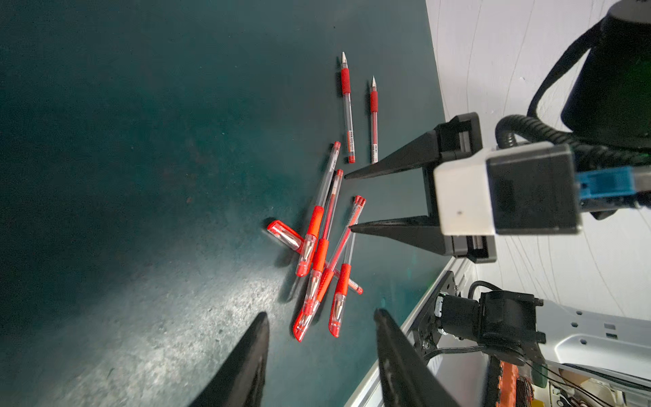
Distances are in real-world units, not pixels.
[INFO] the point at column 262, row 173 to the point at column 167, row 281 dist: 0.10 m
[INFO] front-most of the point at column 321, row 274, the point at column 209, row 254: the point at column 209, row 254
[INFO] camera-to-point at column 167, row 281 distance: 0.15 m
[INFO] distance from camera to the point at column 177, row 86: 0.16 m
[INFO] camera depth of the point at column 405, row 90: 0.43 m
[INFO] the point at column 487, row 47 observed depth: 0.55 m
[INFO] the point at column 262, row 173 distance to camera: 0.20 m
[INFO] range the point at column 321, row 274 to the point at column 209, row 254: 0.10 m
